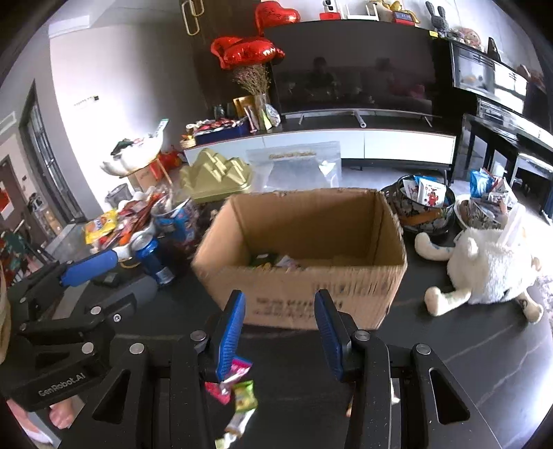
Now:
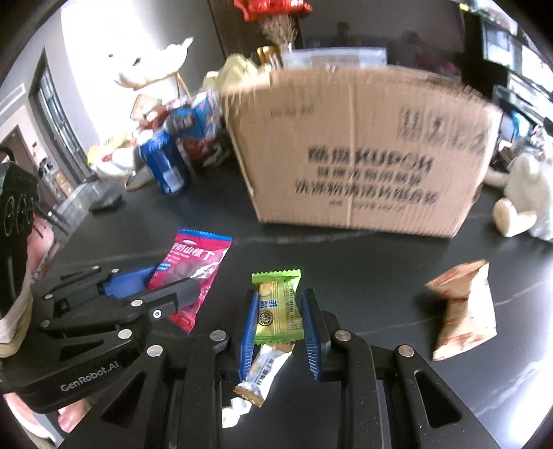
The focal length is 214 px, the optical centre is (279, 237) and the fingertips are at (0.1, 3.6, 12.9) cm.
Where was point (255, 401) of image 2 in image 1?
[237, 434]
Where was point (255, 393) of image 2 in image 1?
[237, 430]
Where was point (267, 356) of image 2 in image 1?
[240, 411]
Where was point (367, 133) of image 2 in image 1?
[292, 294]
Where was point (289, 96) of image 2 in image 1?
[238, 277]
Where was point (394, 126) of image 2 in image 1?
[310, 291]
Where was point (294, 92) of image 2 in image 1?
[241, 277]
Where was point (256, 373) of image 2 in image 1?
[236, 419]
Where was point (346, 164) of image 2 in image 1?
[282, 305]
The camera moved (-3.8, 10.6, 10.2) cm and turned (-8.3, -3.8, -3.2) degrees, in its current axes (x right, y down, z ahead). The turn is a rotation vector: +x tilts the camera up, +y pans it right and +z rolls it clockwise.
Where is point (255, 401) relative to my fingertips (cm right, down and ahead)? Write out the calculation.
Same point in image 1: (237, 434)
Lens distortion: too large to triangulate
Depth by eye ≈ 12.8 cm
Right of the camera ≈ -1.9 cm
Down from the camera ≈ 12.6 cm
From the fingertips = (right, down, depth) − fingertips = (-1.9, 12.6, 12.8) − (0.1, 3.6, 12.9) = (-2.0, 9.0, -0.1) cm
Would the fingertips close on that exact spot? no
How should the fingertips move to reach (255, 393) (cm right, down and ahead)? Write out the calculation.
Same point in image 1: (237, 430)
Lens distortion: too large to triangulate
Depth by eye ≈ 13.0 cm
Right of the camera ≈ -1.8 cm
Down from the camera ≈ 11.9 cm
From the fingertips = (right, down, depth) − fingertips = (-1.8, 11.9, 13.0) − (0.1, 3.6, 12.9) = (-1.9, 8.3, 0.1) cm
Would the fingertips close on that exact spot? no
